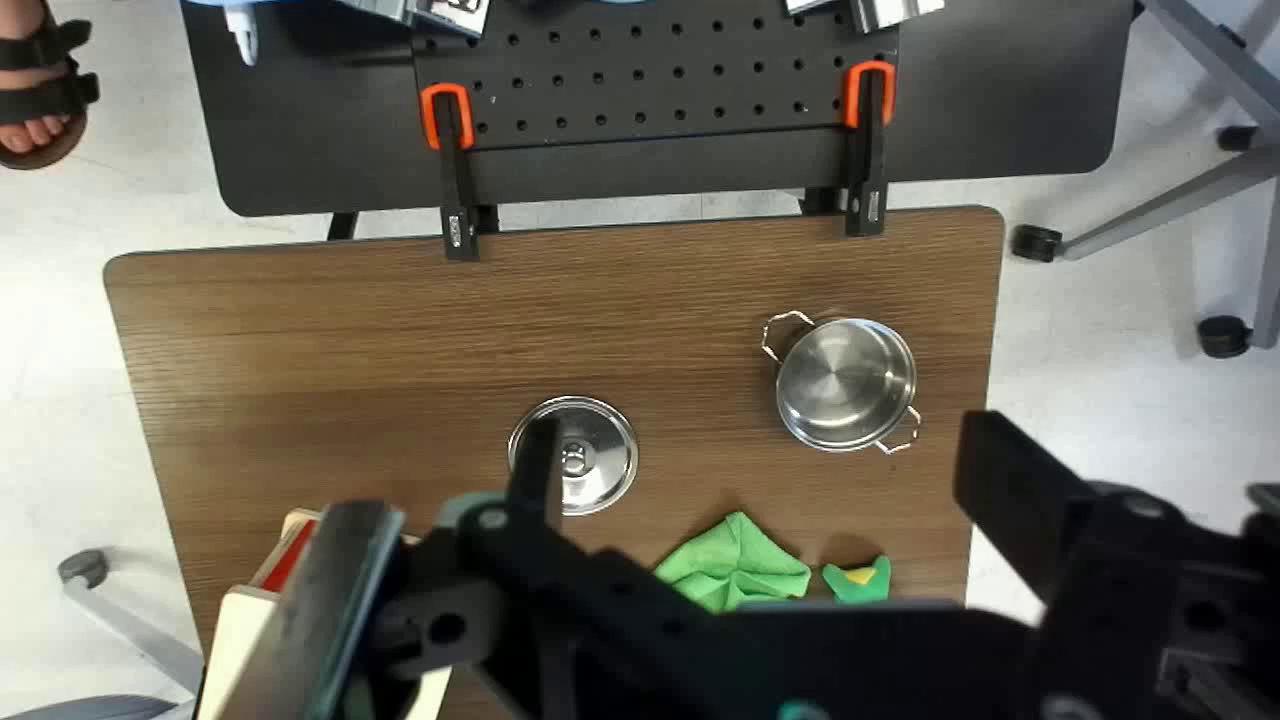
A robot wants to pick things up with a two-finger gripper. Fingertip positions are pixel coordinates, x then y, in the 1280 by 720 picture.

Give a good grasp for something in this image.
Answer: [[430, 174], [486, 169]]

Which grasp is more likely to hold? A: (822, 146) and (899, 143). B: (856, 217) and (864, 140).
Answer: A

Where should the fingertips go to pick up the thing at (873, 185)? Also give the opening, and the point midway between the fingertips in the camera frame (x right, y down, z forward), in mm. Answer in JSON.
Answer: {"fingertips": [[833, 149], [889, 151]], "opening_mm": 36, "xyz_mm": [137, -134, 460]}

